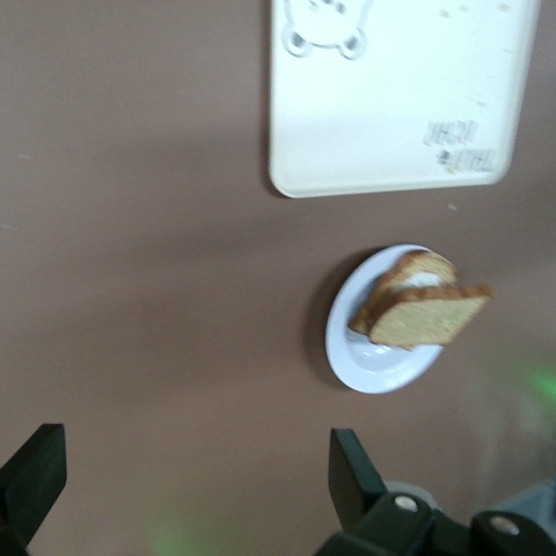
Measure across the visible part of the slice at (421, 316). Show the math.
True size ≈ 13.9 cm
Endpoints: (375, 319), (476, 313)
Size in the image = √((476 - 375)² + (319 - 313)²) = 101 px
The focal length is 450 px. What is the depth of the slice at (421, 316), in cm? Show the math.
Distance from the camera = focal length × true size / size in the image = 450 × 13.9 / 101 = 61.9 cm
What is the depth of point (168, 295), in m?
0.524
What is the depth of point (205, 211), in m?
0.510
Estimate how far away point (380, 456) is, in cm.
74.7
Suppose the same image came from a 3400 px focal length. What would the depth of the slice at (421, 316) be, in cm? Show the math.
Distance from the camera = focal length × true size / size in the image = 3400 × 13.9 / 101 = 467.9 cm
